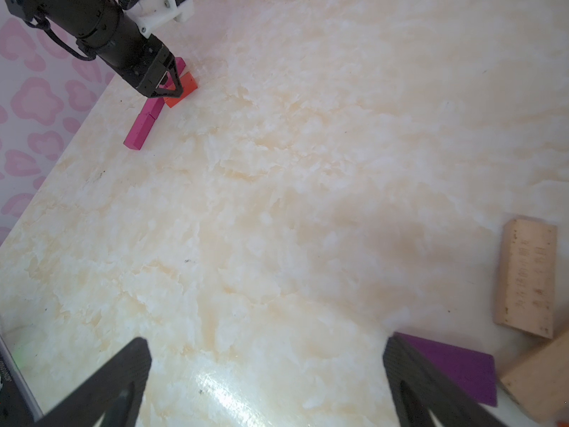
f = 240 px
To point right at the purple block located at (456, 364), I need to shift 135 mm right and 74 mm down.
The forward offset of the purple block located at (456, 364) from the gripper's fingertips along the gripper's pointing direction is 44 mm.
